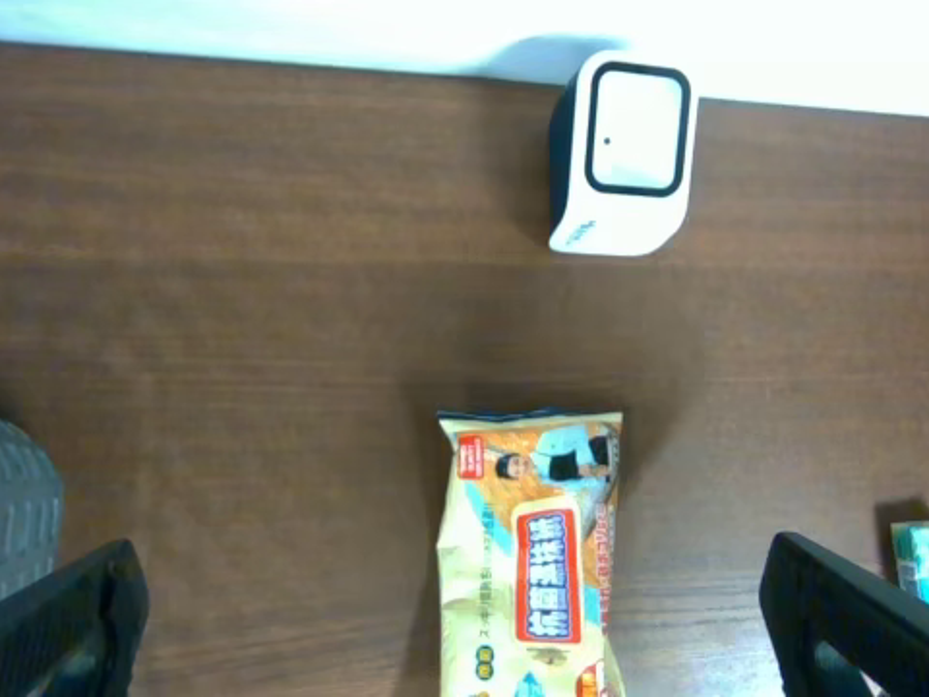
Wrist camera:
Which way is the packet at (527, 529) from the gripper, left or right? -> Right
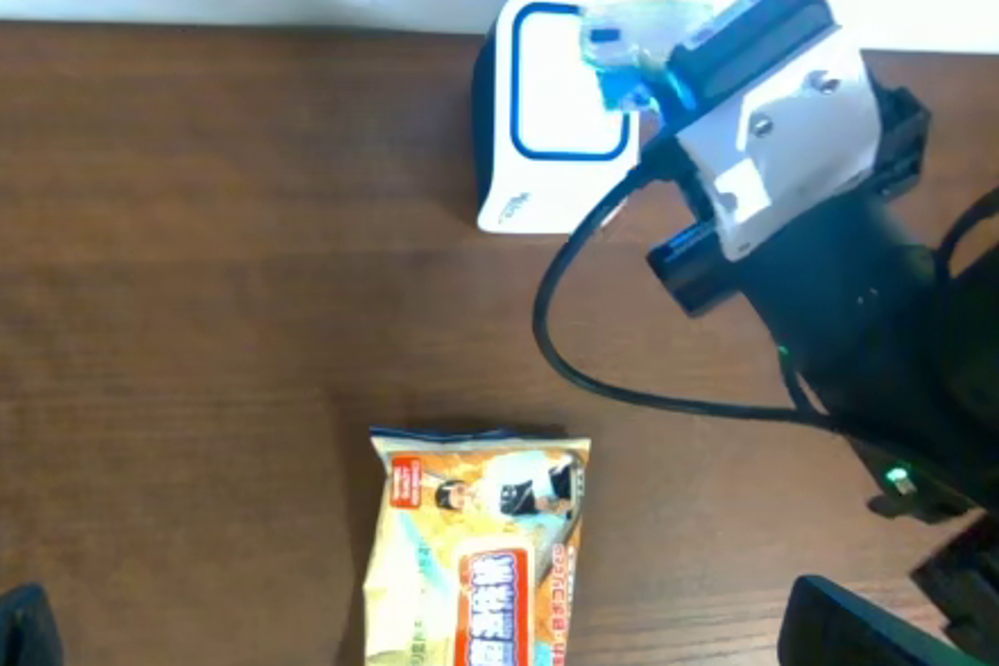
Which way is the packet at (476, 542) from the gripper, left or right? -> Right
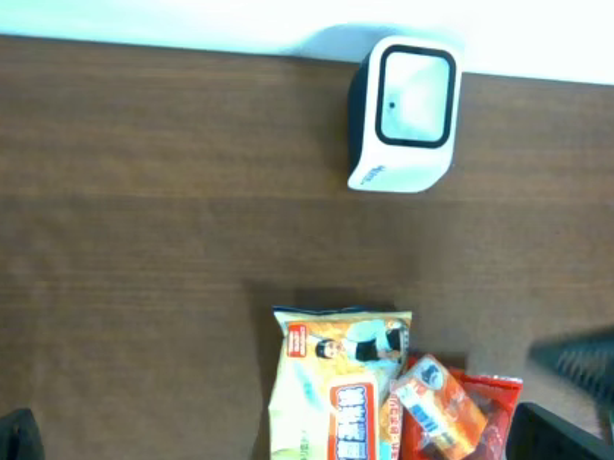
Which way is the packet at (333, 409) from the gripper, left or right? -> Right
